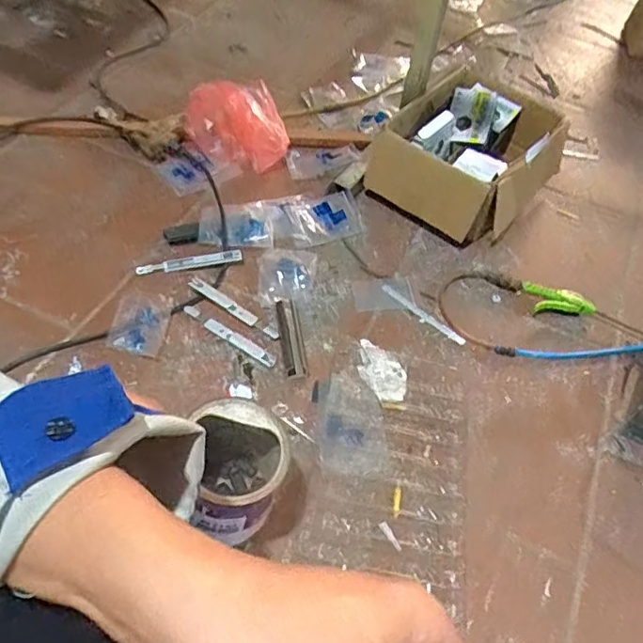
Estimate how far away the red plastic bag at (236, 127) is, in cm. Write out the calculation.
Opposite edges: (184, 128), (286, 128)
Actual size ≈ 20.8 cm
Size in the image = 286 − 184 = 102 px
Focal length ≈ 590 px
Distance from the camera = focal length × actual size / size in the image = 590 × 20.8 / 102 = 120.3 cm
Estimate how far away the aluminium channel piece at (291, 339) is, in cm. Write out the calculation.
Opposite edges: (284, 300), (297, 378)
Actual size ≈ 12.9 cm
Size in the image = √((297 − 284)² + (378 − 300)²) = 79 px
Distance from the camera = focal length × actual size / size in the image = 590 × 12.9 / 79 = 96.3 cm
